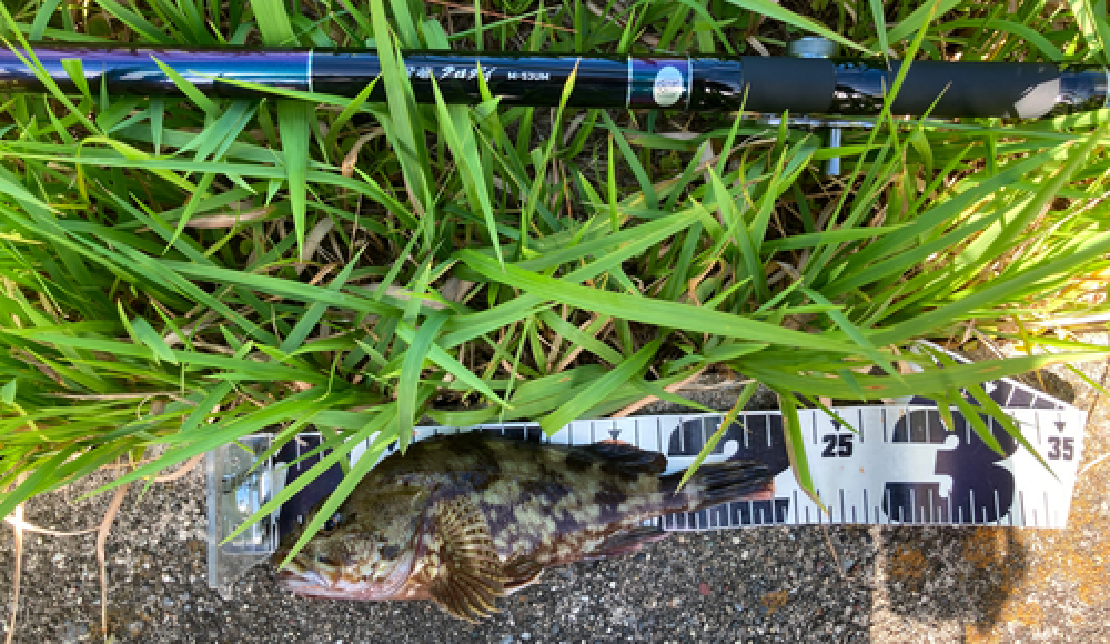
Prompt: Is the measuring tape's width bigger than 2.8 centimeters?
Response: yes

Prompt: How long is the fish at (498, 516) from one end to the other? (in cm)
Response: approx. 21.6 centimeters

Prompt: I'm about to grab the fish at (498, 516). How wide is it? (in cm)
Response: approx. 7.0 centimeters

